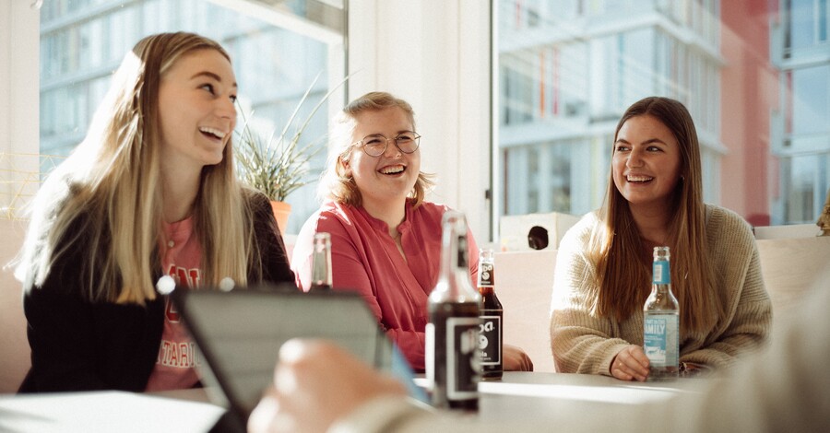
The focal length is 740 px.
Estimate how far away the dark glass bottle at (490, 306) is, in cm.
133.8
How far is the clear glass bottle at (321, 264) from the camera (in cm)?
115.7
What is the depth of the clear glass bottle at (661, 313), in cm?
143.1
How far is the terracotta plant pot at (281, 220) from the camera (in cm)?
253.5
